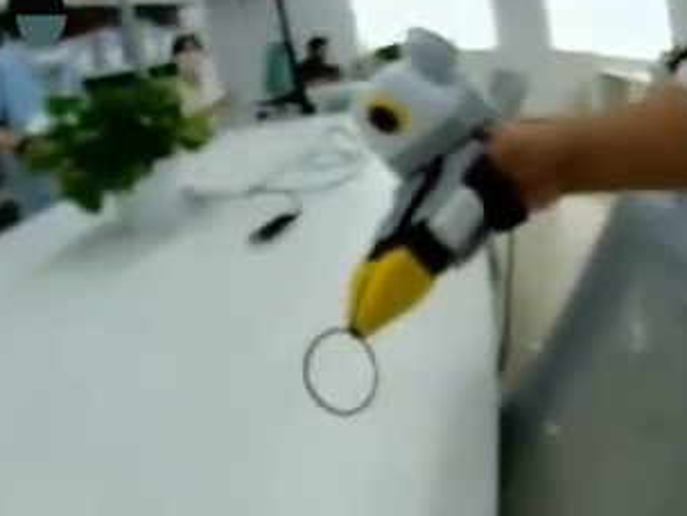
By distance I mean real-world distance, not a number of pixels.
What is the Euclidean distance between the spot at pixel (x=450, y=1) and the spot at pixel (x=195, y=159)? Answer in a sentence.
Going straight from the spot at pixel (x=450, y=1) to the spot at pixel (x=195, y=159) covers 13.7 ft.
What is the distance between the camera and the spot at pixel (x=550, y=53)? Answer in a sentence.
Seen from the camera, the spot at pixel (x=550, y=53) lies at a depth of 14.5 ft.
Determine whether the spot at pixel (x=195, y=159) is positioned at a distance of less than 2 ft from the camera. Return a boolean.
False
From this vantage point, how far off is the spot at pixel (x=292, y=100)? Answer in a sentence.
The spot at pixel (x=292, y=100) has a depth from the camera of 6.9 ft.
